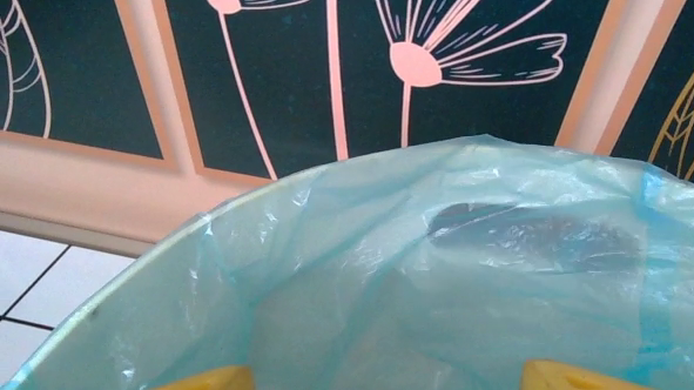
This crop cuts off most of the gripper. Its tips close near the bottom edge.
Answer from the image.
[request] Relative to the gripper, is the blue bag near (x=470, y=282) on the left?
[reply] no
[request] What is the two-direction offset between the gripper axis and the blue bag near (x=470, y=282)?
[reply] right: 3.9 cm / down: 4.4 cm
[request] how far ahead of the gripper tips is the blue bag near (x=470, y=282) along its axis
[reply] about 10.1 cm
